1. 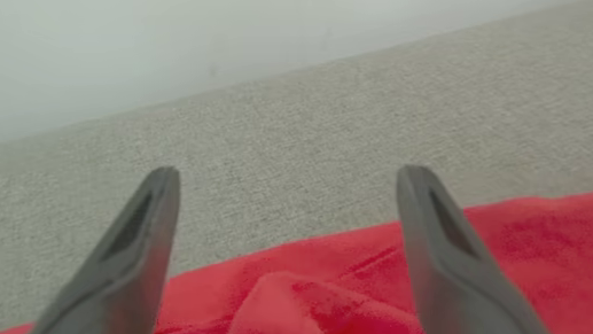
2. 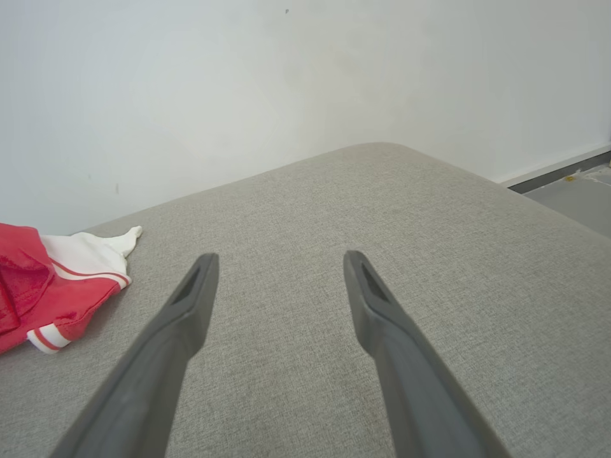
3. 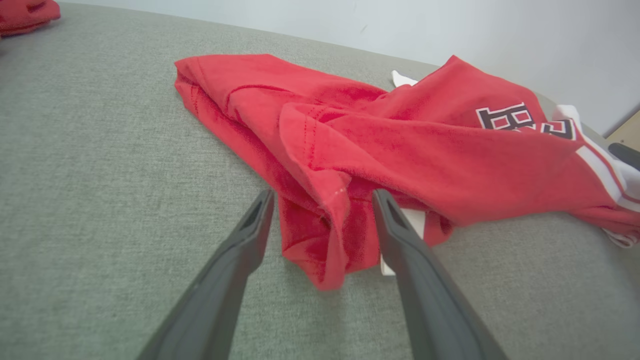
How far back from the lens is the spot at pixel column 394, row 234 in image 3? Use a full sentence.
The camera sees the spot at pixel column 394, row 234 in image 3 at a depth of 8.2 cm.
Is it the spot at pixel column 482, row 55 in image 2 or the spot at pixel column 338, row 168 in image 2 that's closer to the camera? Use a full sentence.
Looking at the spot at pixel column 482, row 55 in image 2 and the spot at pixel column 338, row 168 in image 2, what sits nearer the lens is the spot at pixel column 338, row 168 in image 2.
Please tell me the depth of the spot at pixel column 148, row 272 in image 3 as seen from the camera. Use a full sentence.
The distance between the lens and the spot at pixel column 148, row 272 in image 3 is 11.1 cm.
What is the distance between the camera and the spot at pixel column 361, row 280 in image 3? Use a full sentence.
The estimated depth of the spot at pixel column 361, row 280 in image 3 from the camera is 13.5 cm.
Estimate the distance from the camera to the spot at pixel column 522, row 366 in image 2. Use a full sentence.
From the look of it, the spot at pixel column 522, row 366 in image 2 is 16.2 cm from the camera.
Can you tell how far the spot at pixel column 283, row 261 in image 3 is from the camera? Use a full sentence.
The spot at pixel column 283, row 261 in image 3 sits 13.1 cm from the camera.
